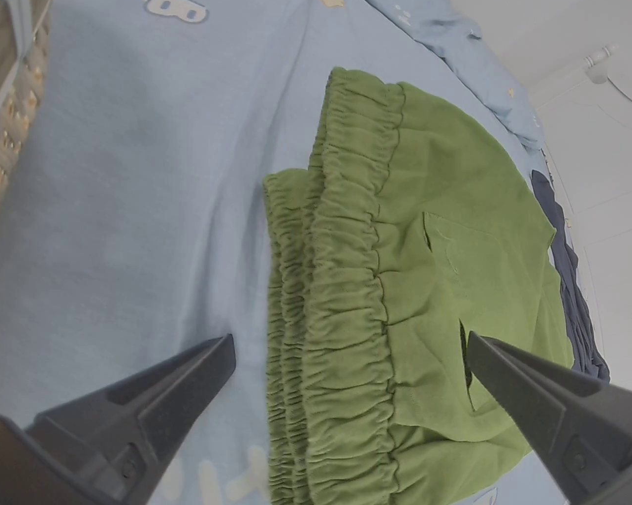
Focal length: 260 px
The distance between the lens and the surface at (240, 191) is 110 mm.
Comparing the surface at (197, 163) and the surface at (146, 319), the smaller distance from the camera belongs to the surface at (146, 319).
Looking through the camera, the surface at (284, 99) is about 137 mm away.
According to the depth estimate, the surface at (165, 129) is 99 mm from the camera.
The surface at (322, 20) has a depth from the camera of 185 mm.
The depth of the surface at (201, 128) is 108 mm.
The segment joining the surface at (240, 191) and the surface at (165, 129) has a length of 46 mm.
